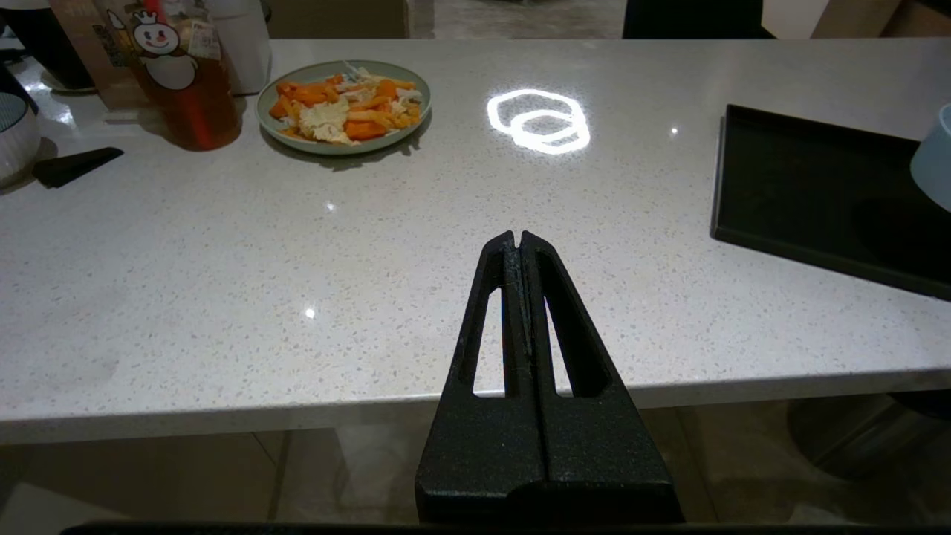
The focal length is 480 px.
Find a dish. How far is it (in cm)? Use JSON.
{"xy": [312, 76], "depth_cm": 63.0}
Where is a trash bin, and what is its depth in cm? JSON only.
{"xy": [857, 433], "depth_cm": 108.9}
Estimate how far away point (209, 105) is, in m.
0.508
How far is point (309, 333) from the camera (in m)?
0.380
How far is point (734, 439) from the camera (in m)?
1.245
